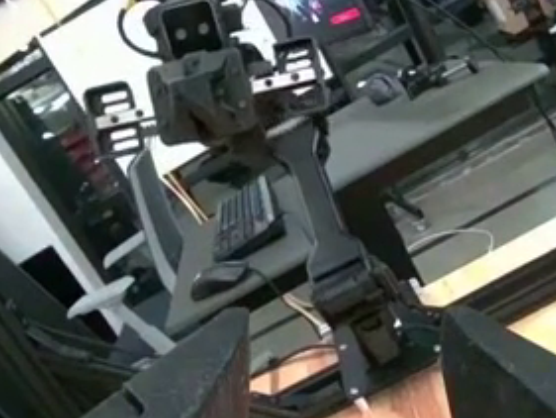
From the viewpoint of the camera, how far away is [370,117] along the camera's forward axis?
135.4cm

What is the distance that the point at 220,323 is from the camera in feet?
0.308

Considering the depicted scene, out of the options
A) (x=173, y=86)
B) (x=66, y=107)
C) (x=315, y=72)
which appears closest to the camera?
(x=173, y=86)

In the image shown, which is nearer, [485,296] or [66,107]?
[485,296]

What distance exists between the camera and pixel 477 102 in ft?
3.533

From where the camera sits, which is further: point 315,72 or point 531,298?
point 531,298

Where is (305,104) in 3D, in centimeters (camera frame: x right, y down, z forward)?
(2.2, -8.1, 49.2)

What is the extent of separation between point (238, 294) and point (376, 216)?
271mm

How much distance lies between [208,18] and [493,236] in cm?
255.4

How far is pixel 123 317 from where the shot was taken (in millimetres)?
2158

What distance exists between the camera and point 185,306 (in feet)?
3.756

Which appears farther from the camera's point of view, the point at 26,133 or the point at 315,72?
the point at 26,133

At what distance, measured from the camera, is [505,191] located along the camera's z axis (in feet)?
10.440

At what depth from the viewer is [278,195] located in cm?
144.4

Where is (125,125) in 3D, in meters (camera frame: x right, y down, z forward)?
(-0.121, -0.066, 0.511)

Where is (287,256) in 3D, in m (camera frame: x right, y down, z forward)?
(0.018, 0.083, 1.114)

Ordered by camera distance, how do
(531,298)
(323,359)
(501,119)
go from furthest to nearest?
(501,119) > (323,359) > (531,298)

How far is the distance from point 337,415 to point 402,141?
534 mm

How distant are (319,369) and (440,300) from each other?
184 mm

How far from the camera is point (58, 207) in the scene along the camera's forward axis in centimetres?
365.8

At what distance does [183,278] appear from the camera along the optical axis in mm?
1268

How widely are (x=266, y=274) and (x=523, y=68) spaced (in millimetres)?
578

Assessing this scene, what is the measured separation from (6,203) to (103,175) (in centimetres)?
53.8
